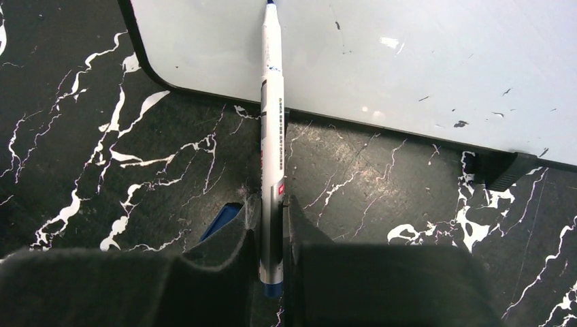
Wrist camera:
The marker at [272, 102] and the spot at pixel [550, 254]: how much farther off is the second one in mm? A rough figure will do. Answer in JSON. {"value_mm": 89}
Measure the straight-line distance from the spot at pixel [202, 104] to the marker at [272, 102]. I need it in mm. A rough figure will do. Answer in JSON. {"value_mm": 90}
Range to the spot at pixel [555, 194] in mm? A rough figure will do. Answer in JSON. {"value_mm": 211}
